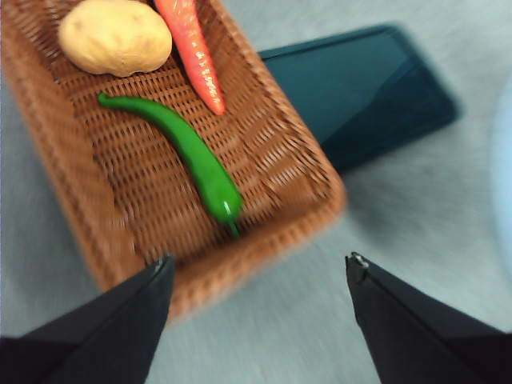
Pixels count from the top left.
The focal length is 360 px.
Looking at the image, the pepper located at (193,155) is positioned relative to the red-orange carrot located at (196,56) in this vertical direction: down.
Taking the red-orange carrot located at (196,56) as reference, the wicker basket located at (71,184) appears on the left side in the photo.
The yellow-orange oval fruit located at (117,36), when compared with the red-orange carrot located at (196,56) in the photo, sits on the left.
